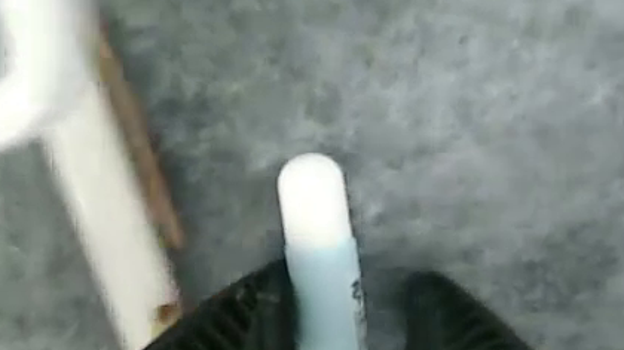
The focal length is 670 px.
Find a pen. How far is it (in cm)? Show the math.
Location: (324, 266)
Edges: (297, 349), (363, 340)
Size in the image = sqrt((363 - 297)**2 + (349 - 340)**2) = 67 px
Physical size ~ 1.2 cm
Depth = focal length * physical size / size in the image = 670 * 1.2 / 67 = 12.0 cm
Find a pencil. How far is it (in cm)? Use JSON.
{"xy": [138, 162], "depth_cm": 11.2}
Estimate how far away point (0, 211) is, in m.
0.116
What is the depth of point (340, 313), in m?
0.118
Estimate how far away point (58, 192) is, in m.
0.115
